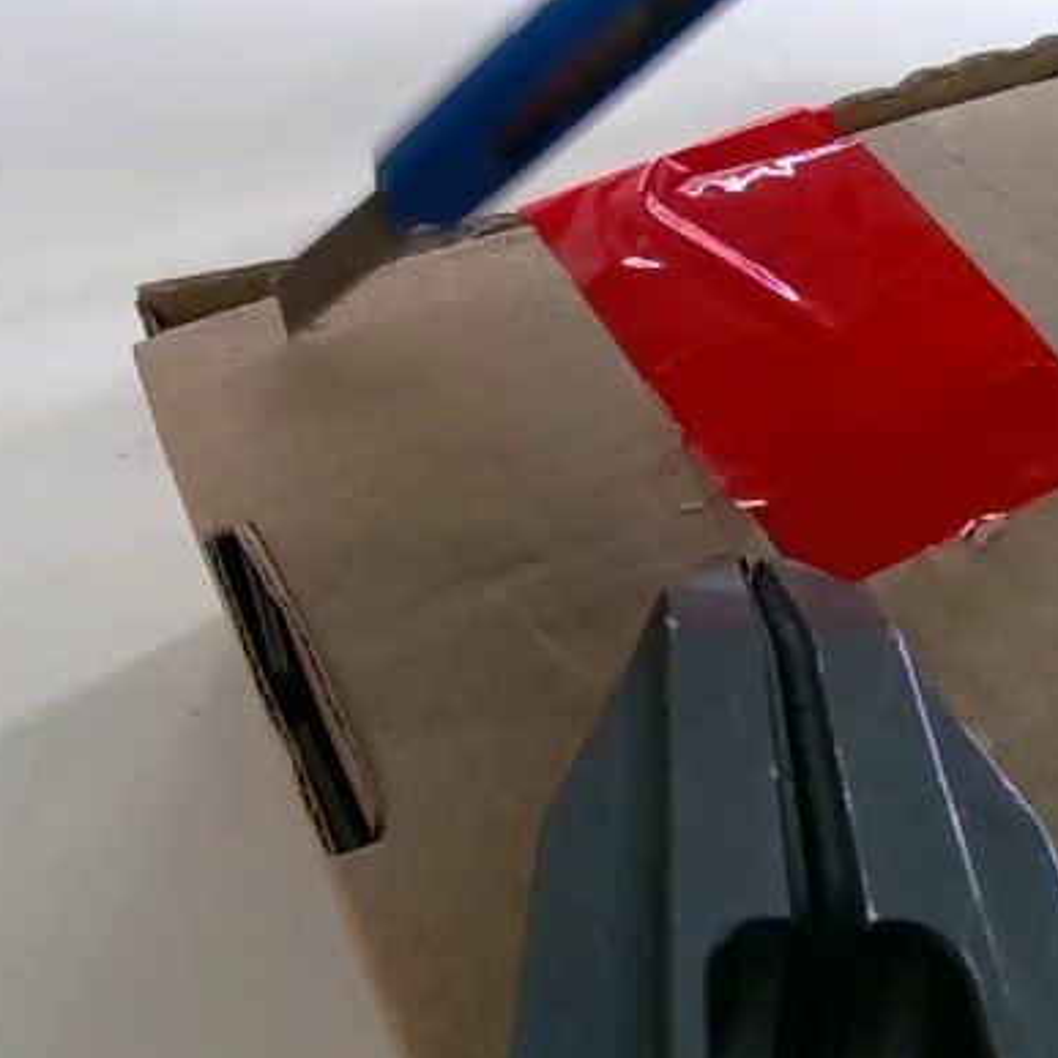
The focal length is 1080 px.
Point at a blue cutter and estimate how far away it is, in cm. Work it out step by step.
Position in the image: (586, 58)
Edge pixels: (533, 16), (601, 102)
Span in pixels = √((601 - 533)² + (102 - 16)²) = 110 px
Actual span ≈ 1.1 cm
Depth = focal length × actual span / span in pixels = 1080 × 1.1 / 110 = 10.8 cm
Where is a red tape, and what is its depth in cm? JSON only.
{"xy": [835, 370], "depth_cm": 13.1}
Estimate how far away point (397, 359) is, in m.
0.127
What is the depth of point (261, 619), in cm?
10.8
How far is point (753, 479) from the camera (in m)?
0.121
